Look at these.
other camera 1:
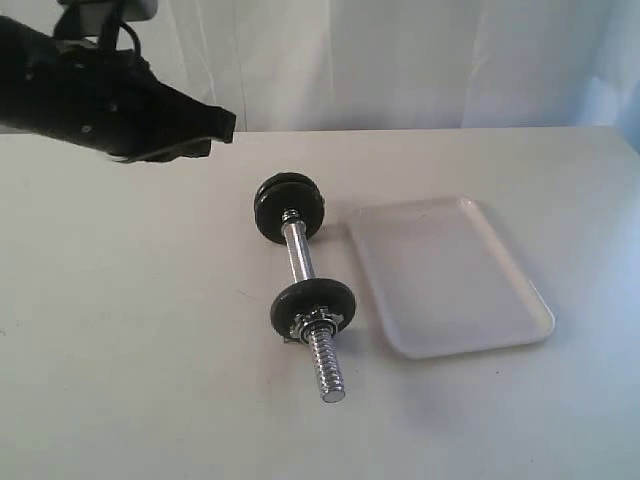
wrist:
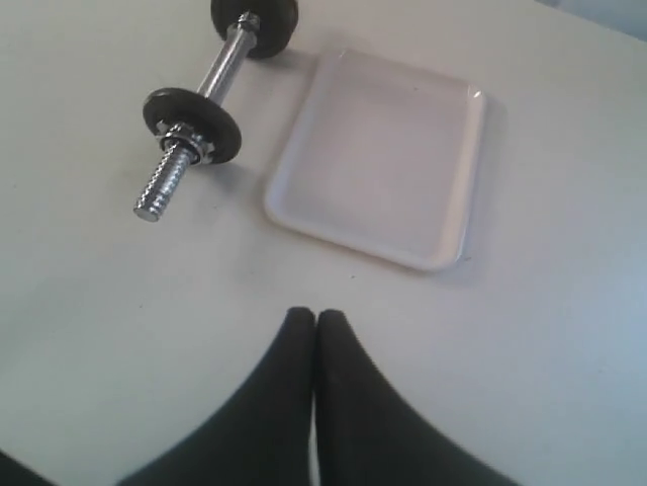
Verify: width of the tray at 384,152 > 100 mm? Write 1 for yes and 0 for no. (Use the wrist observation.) 1
